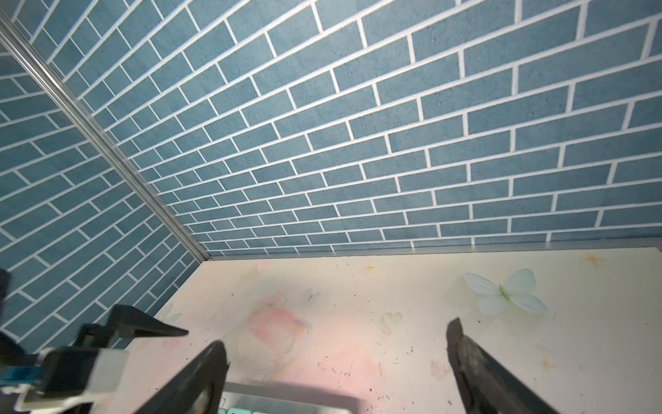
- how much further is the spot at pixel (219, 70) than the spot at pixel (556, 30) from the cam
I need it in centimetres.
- Around 16.1 centimetres, I think.
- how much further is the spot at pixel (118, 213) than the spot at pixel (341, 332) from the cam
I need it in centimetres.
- Around 24.3 centimetres, I think.
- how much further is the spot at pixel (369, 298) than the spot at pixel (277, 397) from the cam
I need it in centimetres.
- Around 8.4 centimetres, I think.
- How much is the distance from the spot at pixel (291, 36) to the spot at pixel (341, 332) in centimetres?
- That's roughly 49.0 centimetres.
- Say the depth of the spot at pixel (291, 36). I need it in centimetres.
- I'd say 37.7 centimetres.
